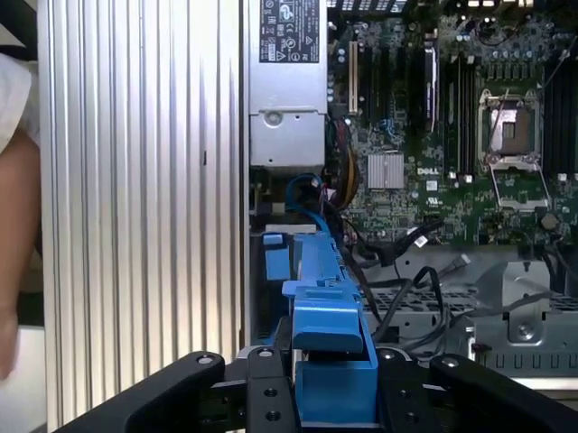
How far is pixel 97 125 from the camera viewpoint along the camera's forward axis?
47.1cm

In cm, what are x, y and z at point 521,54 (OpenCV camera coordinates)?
(28.5, -20.5, 43.4)

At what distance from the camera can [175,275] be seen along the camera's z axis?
1.576 ft

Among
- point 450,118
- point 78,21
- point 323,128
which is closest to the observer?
point 323,128

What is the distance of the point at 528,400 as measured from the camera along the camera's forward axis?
0.294 ft

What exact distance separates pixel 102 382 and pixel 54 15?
0.495m

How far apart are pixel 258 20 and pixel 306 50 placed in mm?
47

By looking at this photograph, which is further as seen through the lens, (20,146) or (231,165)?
(20,146)

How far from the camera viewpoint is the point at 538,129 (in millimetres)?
440

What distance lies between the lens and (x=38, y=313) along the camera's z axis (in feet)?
2.042

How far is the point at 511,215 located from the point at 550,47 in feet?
0.691

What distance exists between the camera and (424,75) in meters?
0.371

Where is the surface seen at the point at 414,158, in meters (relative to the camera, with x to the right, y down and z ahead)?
(0.154, -0.078, 0.440)

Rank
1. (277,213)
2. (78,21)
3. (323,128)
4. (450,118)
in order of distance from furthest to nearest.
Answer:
(78,21), (450,118), (277,213), (323,128)

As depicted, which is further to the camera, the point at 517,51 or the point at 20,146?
the point at 20,146

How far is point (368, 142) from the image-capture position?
0.442 m

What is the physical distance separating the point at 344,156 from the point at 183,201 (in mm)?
227

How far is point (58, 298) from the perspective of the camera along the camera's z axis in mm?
485

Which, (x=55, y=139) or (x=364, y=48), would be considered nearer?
(x=364, y=48)

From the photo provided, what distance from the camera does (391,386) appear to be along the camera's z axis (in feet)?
0.316

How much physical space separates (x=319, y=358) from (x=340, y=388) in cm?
1.1

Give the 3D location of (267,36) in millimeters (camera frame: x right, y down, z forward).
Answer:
(-18, -153, 295)

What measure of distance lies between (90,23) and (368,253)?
47.0 centimetres
